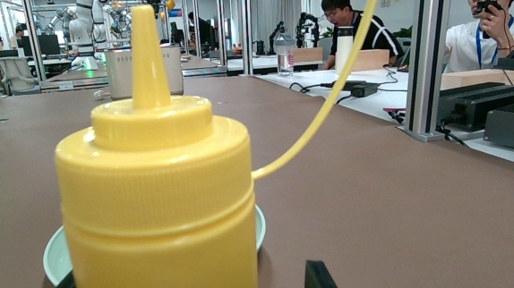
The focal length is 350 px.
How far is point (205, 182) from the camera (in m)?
0.085
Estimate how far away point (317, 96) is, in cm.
112.0
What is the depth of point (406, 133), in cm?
64.5
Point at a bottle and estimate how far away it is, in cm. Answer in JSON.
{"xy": [154, 180], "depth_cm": 8.1}
